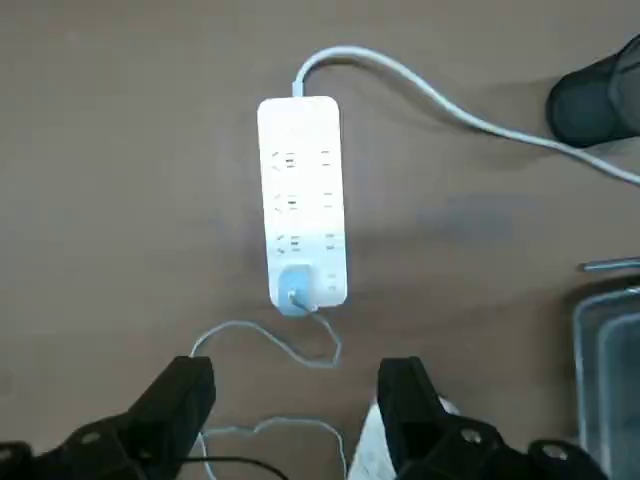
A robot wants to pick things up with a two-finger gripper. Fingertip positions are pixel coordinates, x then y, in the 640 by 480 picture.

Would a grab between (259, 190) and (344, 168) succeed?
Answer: Yes

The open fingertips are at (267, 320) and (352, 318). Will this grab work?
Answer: No

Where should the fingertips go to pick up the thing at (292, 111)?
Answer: [[260, 213], [347, 209]]

